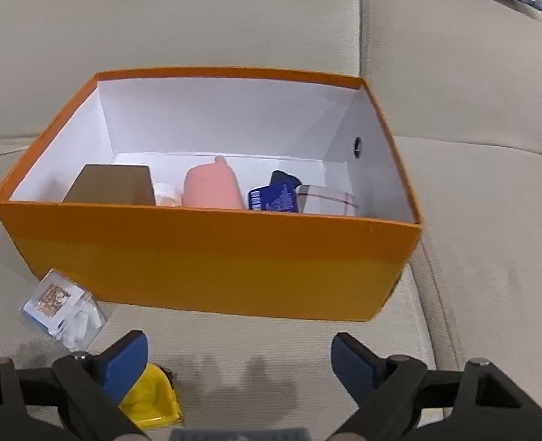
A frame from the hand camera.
1. Which is the more faraway one, the surface at (100,69) or the surface at (79,387)?
The surface at (100,69).
2. From the camera's point of view, which is nearer: the surface at (229,100) or the surface at (21,56)?
The surface at (229,100).
3. Where along the depth axis is the surface at (498,58), counting from the camera?
Around 19.3 inches.
4. What's the camera's distance to the surface at (445,192)?
Around 16.8 inches.
5. Looking at this photo, what's the depth of the surface at (530,131)?
Around 21.4 inches.
6. Find the real distance, not the image one, between the surface at (21,56) and the surface at (498,58).
Around 31.2 inches.
7. how far between the surface at (100,69) and the surface at (445,192)
Around 20.5 inches.
